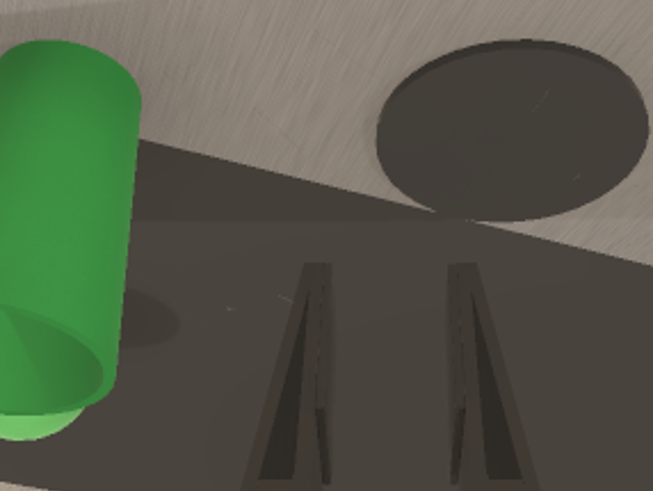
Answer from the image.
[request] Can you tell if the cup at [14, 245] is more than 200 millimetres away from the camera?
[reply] yes
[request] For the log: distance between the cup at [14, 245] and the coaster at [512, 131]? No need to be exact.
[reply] about 155 millimetres
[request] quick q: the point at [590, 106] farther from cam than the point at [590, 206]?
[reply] no
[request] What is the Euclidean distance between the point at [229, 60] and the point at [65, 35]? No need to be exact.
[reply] about 49 millimetres
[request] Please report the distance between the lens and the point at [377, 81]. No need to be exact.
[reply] about 292 millimetres
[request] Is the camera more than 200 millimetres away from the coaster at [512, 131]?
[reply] yes
